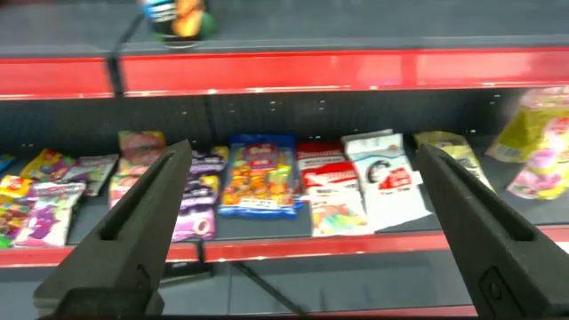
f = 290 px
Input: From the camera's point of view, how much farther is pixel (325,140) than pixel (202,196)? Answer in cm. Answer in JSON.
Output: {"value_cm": 14.0}
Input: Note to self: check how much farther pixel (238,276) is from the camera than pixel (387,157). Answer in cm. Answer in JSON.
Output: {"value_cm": 24.5}
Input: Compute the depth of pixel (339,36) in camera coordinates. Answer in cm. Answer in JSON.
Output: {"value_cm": 30.0}
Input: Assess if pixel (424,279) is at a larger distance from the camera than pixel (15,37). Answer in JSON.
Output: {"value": true}
